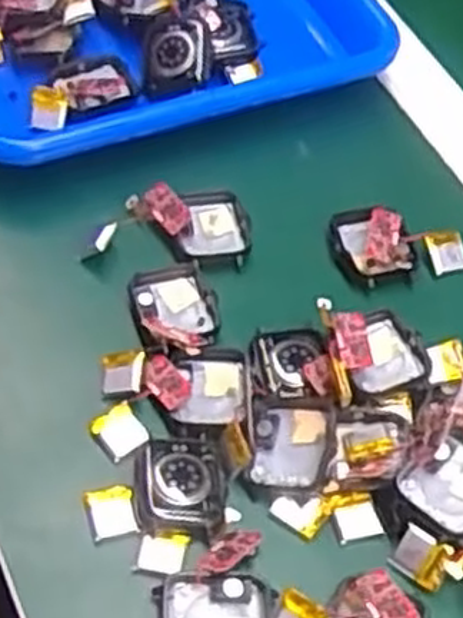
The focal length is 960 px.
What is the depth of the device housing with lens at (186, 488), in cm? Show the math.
Edge pixels: (189, 438), (189, 534)
True size ≈ 4.0 cm
Size in pixels = 534 - 438 = 96 px
Distance from the camera = focal length × true size / size in pixels = 960 × 4.0 / 96 = 40.0 cm
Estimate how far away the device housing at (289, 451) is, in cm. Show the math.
Edge pixels: (293, 399), (293, 494)
True size ≈ 4.1 cm
Size in pixels = 494 - 399 = 95 px
Distance from the camera = focal length × true size / size in pixels = 960 × 4.1 / 95 = 41.4 cm
